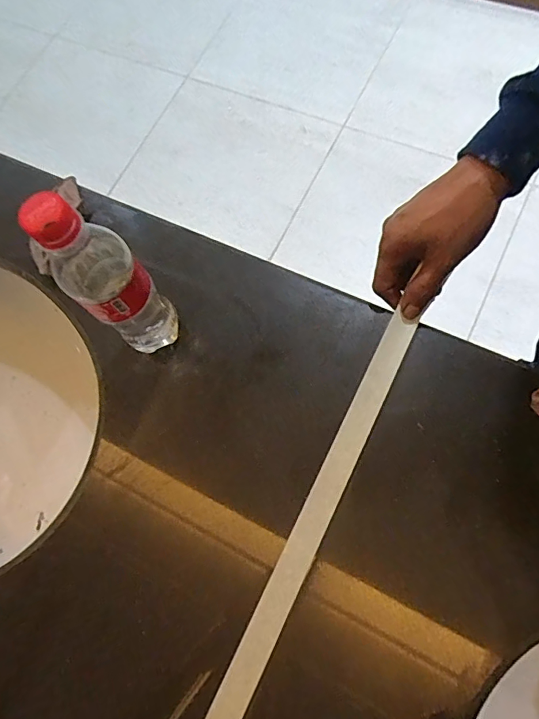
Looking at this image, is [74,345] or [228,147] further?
[228,147]

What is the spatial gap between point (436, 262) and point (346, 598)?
0.300 metres

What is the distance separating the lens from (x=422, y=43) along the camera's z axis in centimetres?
163.6

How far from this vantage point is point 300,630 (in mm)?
384

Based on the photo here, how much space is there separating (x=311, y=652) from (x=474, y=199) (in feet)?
1.267

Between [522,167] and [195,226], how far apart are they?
1196mm

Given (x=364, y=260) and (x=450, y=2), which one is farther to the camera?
(x=450, y=2)

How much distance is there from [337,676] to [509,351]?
107.9 cm

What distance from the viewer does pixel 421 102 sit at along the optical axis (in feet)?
5.076

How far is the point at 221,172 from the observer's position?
58.07 inches

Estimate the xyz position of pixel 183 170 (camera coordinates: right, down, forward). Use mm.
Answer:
(-278, -610, 1469)

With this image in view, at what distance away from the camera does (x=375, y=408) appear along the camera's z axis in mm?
401

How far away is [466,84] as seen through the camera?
5.167 feet

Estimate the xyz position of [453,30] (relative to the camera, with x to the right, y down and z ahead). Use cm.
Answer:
(66.7, -119.3, 164.6)

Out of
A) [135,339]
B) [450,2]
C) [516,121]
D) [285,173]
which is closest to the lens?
[516,121]

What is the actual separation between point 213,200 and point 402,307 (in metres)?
1.166

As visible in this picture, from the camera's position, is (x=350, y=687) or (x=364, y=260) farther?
(x=364, y=260)

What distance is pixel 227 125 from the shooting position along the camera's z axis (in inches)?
61.01

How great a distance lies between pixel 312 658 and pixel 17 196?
557mm

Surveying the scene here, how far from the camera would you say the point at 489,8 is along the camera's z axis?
1.688 m

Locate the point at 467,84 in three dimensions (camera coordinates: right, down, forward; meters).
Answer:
(0.688, -0.952, 1.576)

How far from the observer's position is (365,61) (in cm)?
160.4

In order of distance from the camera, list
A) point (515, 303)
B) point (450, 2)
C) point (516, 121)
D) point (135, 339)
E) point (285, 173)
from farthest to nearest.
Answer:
1. point (450, 2)
2. point (285, 173)
3. point (515, 303)
4. point (135, 339)
5. point (516, 121)
